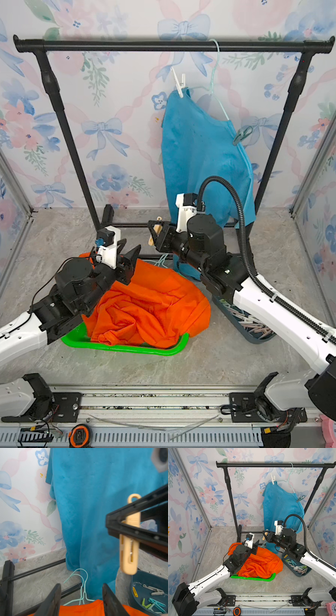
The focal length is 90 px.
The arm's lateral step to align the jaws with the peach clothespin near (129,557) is 4.6 cm to the right.
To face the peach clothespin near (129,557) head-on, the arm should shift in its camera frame up.
